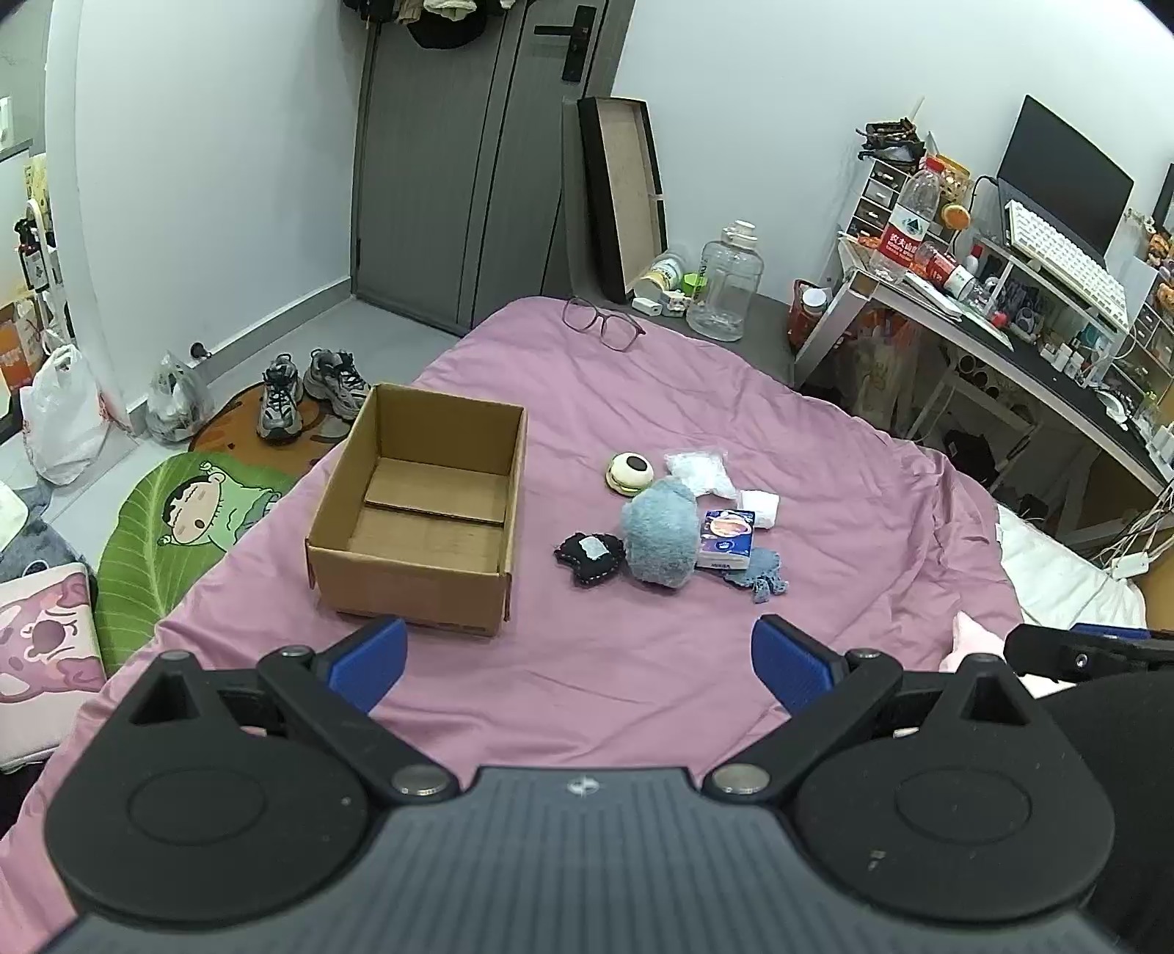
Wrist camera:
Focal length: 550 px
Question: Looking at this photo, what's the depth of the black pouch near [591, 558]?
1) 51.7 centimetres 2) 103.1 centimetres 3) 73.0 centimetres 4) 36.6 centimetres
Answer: 1

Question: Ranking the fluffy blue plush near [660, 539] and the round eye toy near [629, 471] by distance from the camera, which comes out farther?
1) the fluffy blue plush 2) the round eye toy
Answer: 2

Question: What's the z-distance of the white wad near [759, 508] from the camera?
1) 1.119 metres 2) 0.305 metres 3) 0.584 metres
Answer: 3

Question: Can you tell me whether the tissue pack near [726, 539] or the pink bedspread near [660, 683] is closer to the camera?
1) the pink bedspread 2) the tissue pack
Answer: 1

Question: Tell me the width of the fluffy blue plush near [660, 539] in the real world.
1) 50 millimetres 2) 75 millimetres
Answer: 2

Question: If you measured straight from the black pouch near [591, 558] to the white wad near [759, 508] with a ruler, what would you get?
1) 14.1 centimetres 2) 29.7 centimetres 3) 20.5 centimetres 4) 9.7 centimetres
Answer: 3

